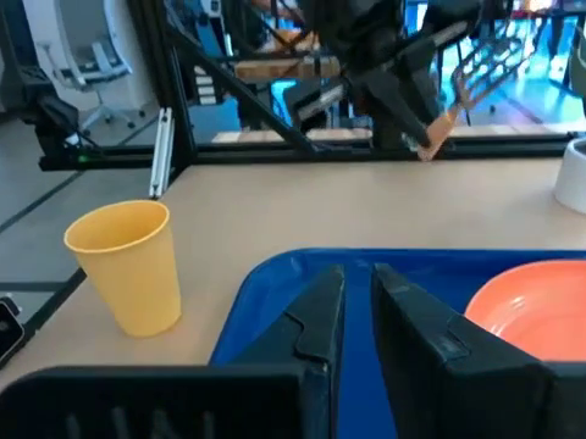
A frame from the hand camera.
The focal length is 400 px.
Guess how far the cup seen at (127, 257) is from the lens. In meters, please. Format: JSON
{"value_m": 0.303}

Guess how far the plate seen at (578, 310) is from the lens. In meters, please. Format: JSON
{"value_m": 0.347}

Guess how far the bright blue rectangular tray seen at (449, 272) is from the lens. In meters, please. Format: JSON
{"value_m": 0.408}

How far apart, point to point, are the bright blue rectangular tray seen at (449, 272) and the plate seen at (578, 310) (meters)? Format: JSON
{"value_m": 0.115}

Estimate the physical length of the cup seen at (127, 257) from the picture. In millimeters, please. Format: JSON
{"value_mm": 119}

